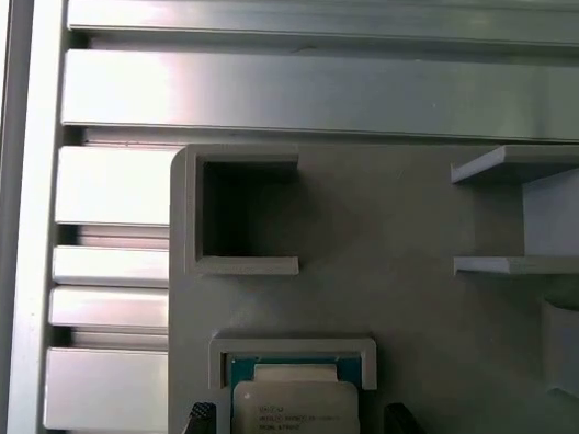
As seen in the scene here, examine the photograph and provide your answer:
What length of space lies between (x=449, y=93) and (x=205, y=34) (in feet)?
0.332

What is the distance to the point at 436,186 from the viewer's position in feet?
0.547

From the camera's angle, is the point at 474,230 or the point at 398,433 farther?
the point at 474,230

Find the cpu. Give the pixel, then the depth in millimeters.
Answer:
[293,432], 144 millimeters

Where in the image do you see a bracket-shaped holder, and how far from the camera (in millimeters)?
[545, 217], 153 millimeters

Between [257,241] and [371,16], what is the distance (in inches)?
4.03

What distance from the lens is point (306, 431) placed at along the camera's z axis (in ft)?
0.473

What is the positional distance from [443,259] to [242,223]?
0.077 m

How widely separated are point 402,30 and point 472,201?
0.075 metres

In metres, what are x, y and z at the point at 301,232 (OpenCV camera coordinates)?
(0.004, 0.006, 0.164)

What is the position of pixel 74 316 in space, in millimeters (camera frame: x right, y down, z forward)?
(-85, 39, 168)

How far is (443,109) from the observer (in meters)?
0.175

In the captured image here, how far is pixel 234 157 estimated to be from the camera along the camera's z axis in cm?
12.9

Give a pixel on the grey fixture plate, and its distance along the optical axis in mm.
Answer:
[404, 310], 162 mm

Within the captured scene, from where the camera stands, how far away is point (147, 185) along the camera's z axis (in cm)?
17.1

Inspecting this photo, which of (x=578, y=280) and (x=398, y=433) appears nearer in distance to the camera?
(x=398, y=433)

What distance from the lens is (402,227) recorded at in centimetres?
16.5

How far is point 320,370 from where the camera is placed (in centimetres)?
14.7

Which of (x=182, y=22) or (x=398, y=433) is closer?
(x=398, y=433)

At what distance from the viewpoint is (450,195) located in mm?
166
